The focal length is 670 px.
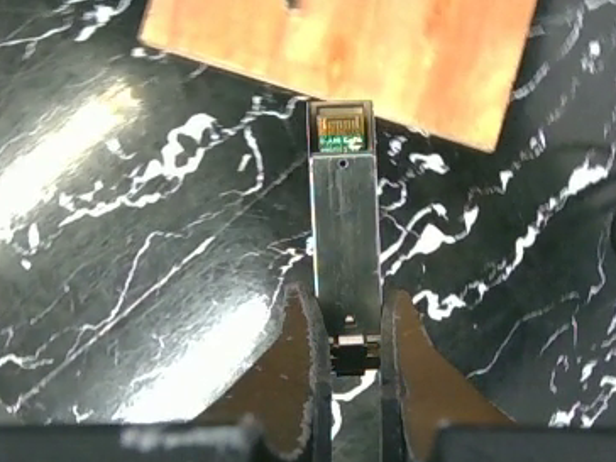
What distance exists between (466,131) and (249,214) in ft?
0.466

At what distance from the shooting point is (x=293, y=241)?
40.9 cm

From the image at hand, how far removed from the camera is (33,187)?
405 mm

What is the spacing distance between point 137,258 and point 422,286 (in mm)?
174

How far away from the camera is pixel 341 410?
41.1 centimetres

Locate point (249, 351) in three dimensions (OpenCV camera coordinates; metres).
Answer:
(-0.035, 0.073, 0.409)

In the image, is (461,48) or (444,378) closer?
(444,378)

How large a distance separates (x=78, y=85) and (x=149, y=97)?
0.042 metres

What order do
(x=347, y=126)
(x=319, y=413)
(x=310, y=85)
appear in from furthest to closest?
(x=310, y=85), (x=347, y=126), (x=319, y=413)

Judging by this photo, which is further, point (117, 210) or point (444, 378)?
point (117, 210)

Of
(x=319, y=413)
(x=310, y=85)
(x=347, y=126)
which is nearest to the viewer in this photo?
(x=319, y=413)

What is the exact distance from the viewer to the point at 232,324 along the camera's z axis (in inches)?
16.09

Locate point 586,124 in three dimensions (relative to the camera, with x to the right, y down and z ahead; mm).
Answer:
(181, -69, 415)

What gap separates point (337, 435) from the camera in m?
0.411

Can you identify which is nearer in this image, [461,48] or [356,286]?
[356,286]

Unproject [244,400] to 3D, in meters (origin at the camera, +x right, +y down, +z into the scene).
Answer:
(-0.008, 0.022, 0.088)

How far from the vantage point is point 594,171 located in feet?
1.362

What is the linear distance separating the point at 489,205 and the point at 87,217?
0.246 metres

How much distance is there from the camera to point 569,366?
1.362ft

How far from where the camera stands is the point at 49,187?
405 millimetres

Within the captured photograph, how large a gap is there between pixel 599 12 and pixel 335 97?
0.186 m

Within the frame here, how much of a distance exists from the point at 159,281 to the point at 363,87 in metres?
0.169

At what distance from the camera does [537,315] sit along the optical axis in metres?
0.414
